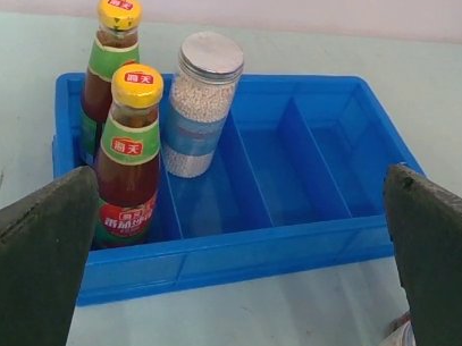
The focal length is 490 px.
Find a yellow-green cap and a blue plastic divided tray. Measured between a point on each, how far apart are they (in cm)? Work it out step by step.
Yellow-green cap: at (120, 9), depth: about 36.9 cm
Blue plastic divided tray: at (268, 219), depth: about 43.5 cm
Offset across the image: about 20.7 cm
Depth offset = 43.5 - 36.9 = 6.6 cm
Distance = sqrt(offset across the image^2 + depth offset^2) = sqrt(20.7^2 + 6.6^2) = 21.7 cm
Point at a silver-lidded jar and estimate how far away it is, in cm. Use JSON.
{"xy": [211, 55], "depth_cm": 42.7}
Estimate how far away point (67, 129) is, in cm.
41.4
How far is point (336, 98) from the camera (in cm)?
59.0
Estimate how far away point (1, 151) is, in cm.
48.0
